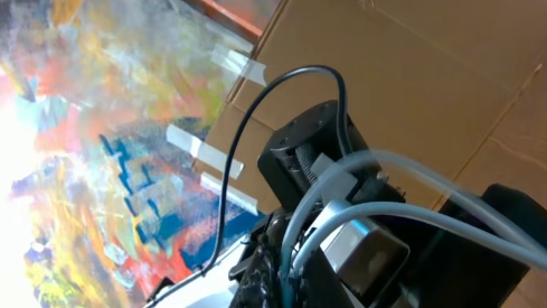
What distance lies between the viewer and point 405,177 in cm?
91.5

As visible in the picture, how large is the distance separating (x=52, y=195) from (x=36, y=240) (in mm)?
168

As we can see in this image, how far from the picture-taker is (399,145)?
0.910 m

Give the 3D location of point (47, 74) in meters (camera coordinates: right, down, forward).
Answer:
(-0.627, -0.221, 0.999)

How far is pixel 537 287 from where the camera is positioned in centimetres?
53.1

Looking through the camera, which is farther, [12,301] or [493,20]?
[12,301]

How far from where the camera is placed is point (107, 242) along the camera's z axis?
1.104 metres

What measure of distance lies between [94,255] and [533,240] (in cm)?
120.5

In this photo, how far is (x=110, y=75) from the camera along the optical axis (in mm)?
975

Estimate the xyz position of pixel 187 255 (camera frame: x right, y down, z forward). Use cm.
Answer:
(-25.2, 29.7, 107.9)

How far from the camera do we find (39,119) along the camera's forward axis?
103.6 centimetres

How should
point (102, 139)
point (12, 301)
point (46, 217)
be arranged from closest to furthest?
point (102, 139), point (46, 217), point (12, 301)

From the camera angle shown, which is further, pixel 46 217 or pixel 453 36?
pixel 46 217

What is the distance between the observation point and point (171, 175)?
1021 millimetres

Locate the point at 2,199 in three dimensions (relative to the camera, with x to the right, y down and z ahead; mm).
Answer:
(-827, 140, 1118)

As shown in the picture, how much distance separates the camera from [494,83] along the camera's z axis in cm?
84.2

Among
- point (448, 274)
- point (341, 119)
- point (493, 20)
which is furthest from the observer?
point (493, 20)

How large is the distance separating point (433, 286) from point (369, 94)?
0.768 metres

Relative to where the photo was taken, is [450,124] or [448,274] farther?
[450,124]

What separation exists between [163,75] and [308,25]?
0.398 meters

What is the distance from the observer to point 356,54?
0.870 m

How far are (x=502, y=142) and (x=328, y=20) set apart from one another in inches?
19.10

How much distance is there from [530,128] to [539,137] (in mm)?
46
